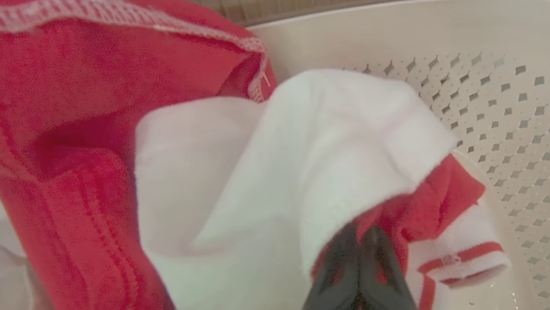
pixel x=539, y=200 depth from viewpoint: 7.6 inches
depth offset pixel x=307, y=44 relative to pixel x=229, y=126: 1.8 inches
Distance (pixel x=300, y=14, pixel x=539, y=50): 4.7 inches
